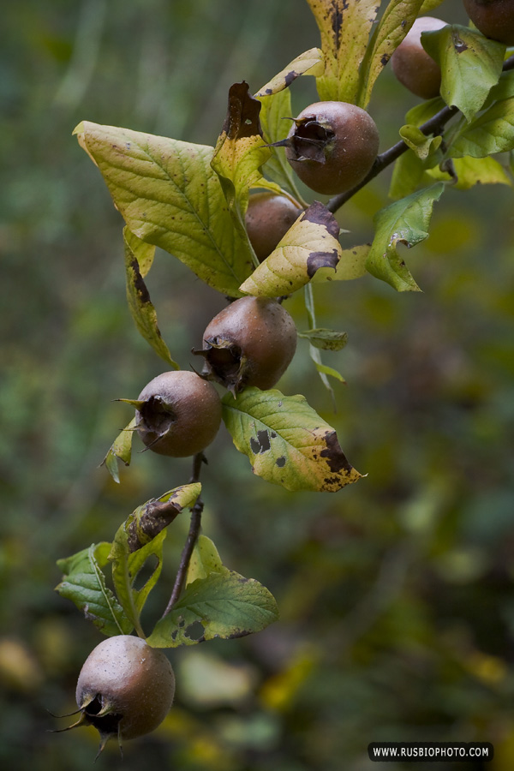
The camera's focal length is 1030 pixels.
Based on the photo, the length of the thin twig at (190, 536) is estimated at 61 mm.
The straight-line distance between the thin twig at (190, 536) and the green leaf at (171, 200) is 123 mm.
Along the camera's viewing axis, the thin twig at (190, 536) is 375 mm out.
